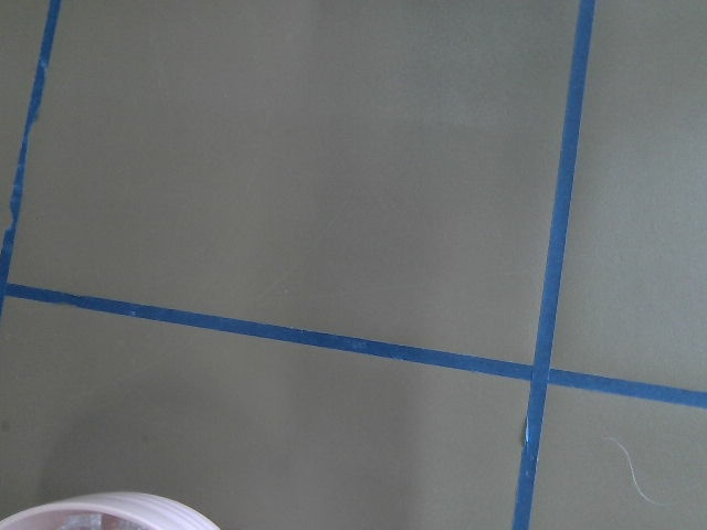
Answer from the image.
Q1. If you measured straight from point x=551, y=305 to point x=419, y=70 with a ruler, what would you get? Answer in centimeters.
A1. It's about 18.4 cm.

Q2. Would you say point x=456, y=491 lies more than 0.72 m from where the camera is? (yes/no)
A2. No.

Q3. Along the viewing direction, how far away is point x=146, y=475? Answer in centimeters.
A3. Estimated at 36.2 cm.

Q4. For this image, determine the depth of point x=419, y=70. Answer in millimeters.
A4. Maybe 357 mm.

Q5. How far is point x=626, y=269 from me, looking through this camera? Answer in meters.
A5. About 0.328 m.

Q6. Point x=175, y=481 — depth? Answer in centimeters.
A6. Close to 35.9 cm.

